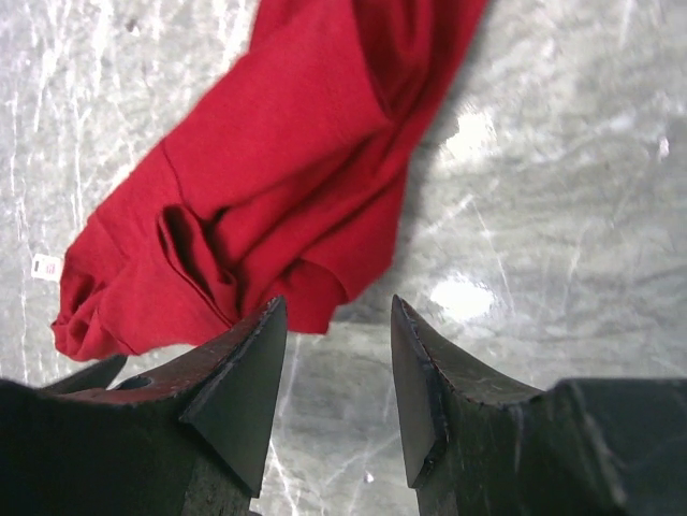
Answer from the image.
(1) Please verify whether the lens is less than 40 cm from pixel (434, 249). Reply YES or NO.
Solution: YES
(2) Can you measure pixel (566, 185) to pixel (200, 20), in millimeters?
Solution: 264
